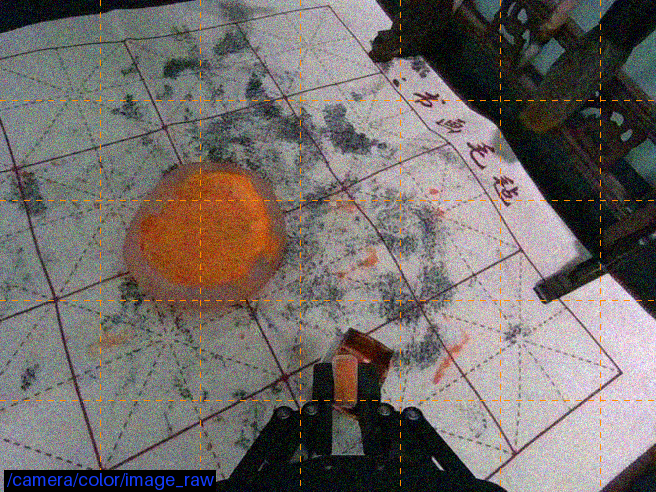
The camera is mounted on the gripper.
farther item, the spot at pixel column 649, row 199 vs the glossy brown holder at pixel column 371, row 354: the spot at pixel column 649, row 199
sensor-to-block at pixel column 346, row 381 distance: 6.0 inches
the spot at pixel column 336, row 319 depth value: 9.8 inches
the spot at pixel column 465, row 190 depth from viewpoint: 12.1 inches
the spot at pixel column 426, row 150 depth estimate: 12.6 inches
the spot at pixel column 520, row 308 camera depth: 10.8 inches
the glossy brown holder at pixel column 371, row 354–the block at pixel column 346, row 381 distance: 2.1 inches
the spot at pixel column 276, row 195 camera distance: 10.5 inches
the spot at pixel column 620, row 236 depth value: 10.0 inches
